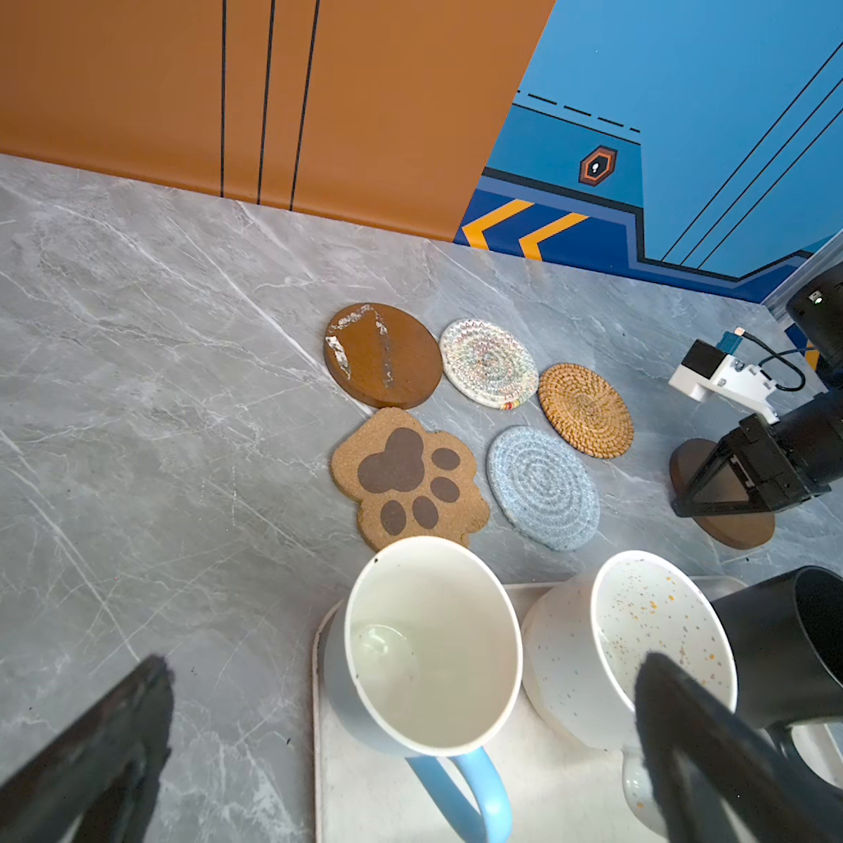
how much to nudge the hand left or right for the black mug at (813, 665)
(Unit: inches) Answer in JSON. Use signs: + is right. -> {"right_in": 9.5}
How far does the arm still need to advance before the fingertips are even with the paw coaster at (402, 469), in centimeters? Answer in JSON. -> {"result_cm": 24.8}
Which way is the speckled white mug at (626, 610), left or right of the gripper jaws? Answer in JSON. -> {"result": "right"}
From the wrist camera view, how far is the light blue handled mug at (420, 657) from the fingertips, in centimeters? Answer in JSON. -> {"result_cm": 21.7}
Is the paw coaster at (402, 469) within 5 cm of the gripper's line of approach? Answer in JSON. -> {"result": false}
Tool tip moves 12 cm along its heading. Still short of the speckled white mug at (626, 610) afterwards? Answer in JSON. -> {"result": true}
